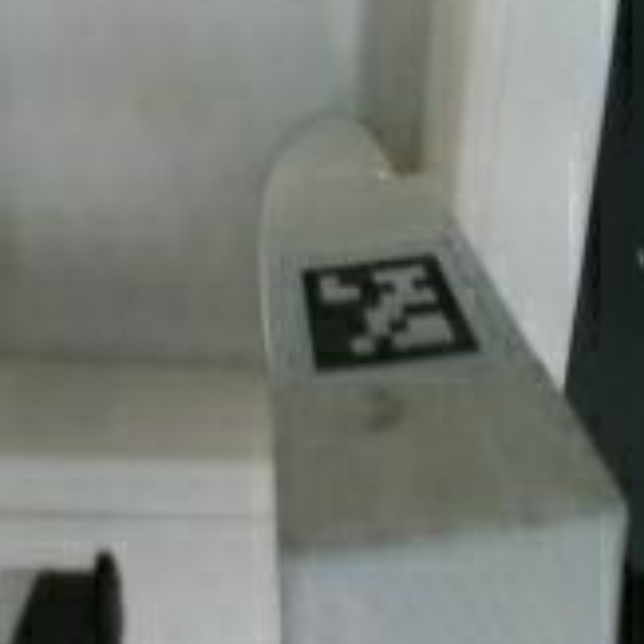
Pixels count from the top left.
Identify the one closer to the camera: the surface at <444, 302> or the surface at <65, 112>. The surface at <444, 302> is closer to the camera.
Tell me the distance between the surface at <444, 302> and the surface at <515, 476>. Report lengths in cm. roughly 2.5 cm
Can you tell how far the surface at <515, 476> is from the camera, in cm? The depth is 6.0 cm.
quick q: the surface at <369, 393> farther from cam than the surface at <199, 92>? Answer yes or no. No
